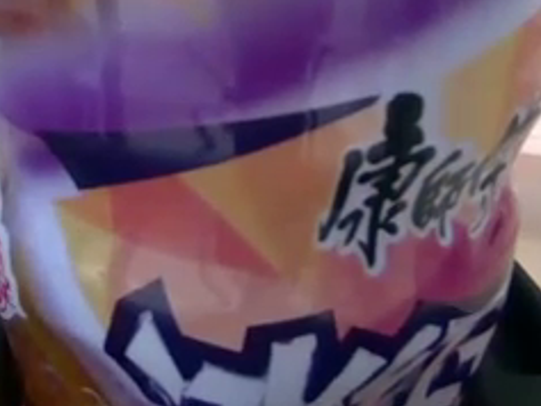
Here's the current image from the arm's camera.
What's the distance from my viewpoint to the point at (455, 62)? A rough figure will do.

6 centimetres

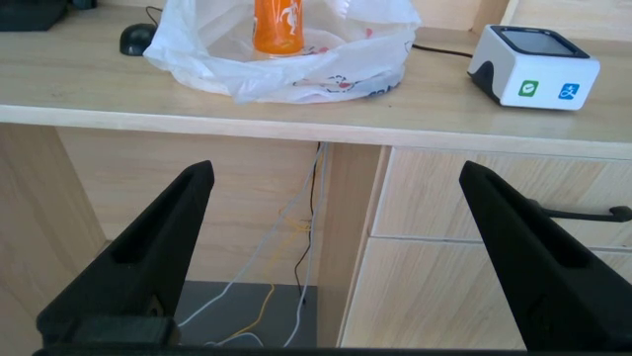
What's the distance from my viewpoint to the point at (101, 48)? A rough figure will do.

46 centimetres

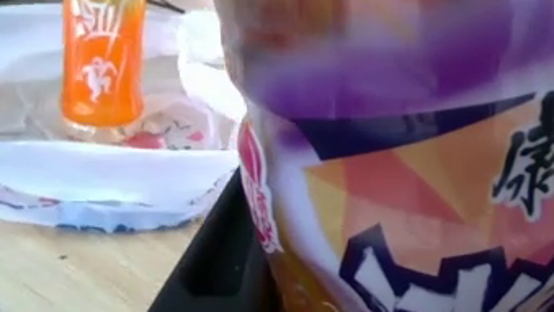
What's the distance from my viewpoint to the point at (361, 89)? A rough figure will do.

6 centimetres

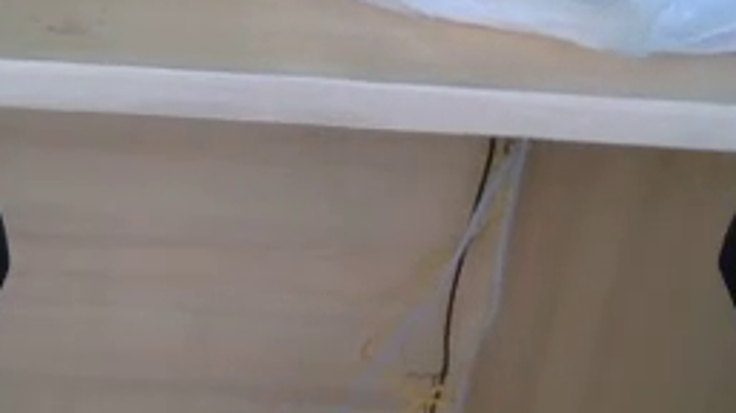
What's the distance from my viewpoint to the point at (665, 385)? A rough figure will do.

58 centimetres

